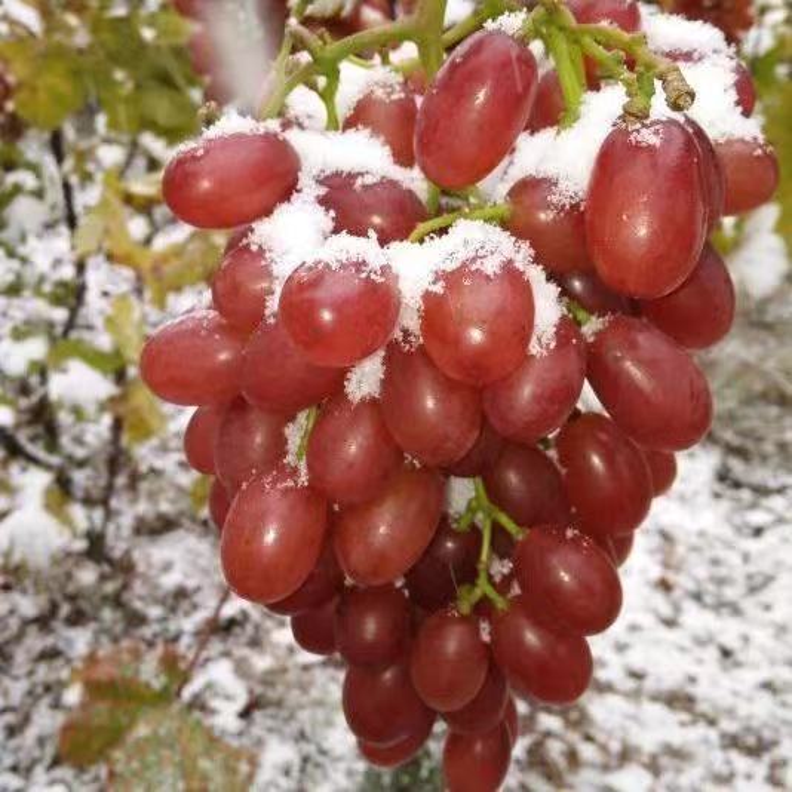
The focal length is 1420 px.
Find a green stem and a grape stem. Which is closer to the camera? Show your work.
Green stem: at (460, 214), depth ≈ 24.1 cm
Grape stem: at (485, 525), depth ≈ 27.2 cm
Compare the depths: 24.1 < 27.2
Closer to the camera: green stem
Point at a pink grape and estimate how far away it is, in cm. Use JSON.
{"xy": [475, 109], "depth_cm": 22.4}
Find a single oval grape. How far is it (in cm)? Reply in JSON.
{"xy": [645, 208], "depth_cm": 21.8}
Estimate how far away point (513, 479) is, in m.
0.26
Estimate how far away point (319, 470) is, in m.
0.25
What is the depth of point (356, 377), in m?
0.25
